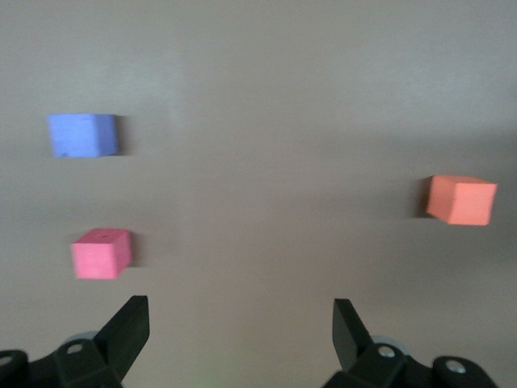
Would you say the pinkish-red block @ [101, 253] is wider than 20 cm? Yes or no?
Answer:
No
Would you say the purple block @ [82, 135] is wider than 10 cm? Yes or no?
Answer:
No
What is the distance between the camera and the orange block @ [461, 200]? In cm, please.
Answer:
44.8 cm
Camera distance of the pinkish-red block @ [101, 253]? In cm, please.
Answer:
46.8 cm
